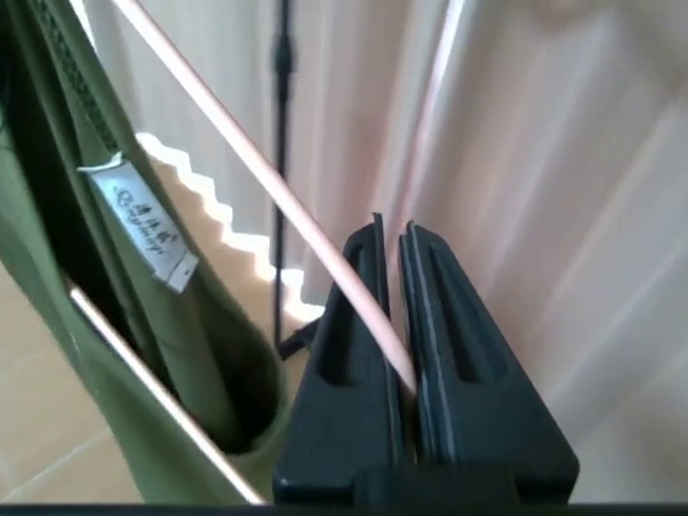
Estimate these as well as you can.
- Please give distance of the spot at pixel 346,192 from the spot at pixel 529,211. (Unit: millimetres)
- About 374 millimetres
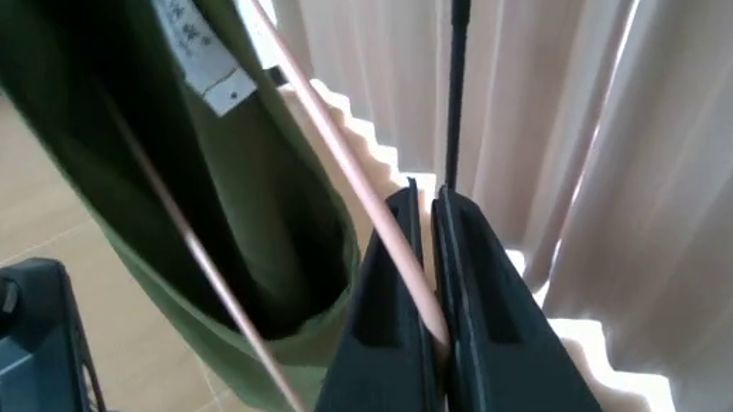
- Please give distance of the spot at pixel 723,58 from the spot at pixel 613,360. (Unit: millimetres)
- About 700 millimetres
